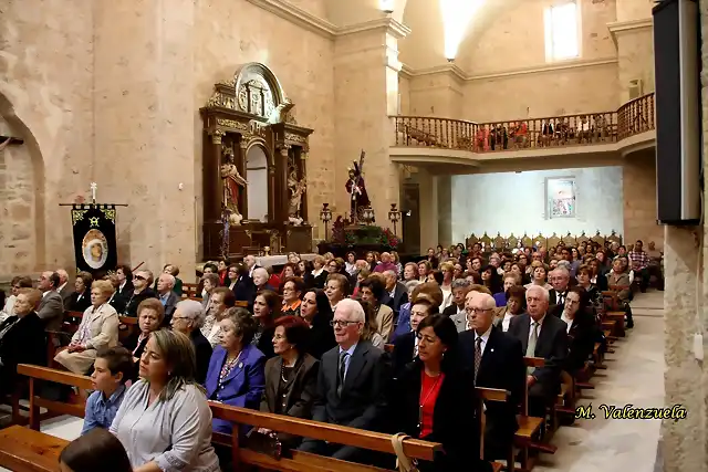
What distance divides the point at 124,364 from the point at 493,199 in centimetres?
2093

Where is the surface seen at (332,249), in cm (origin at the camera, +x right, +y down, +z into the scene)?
(-53, 33, 1456)

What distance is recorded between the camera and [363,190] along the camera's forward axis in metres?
15.9

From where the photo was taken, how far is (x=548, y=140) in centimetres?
1755

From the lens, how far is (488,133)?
18.6 meters

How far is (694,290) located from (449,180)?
1921cm

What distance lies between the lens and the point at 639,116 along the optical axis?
1450 centimetres

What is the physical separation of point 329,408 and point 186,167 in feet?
28.1

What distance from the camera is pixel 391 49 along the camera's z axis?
17281 mm

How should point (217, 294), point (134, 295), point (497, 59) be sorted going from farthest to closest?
point (497, 59) → point (134, 295) → point (217, 294)

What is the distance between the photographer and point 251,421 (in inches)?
119

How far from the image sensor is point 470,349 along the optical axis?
3889 mm

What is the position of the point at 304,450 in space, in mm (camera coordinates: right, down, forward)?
(-271, 1182, 3246)

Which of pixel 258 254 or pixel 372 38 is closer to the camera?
pixel 258 254

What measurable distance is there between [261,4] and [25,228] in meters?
8.20

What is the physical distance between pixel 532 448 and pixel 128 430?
2852 millimetres

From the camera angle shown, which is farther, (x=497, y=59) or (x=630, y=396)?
(x=497, y=59)

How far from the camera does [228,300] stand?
17.1 feet

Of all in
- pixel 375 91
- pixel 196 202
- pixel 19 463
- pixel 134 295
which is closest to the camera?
pixel 19 463

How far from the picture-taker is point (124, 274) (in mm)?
7949

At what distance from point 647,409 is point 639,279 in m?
8.97

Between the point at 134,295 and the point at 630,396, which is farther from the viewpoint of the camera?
the point at 134,295

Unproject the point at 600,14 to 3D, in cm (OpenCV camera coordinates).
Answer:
(868, -781, 2080)
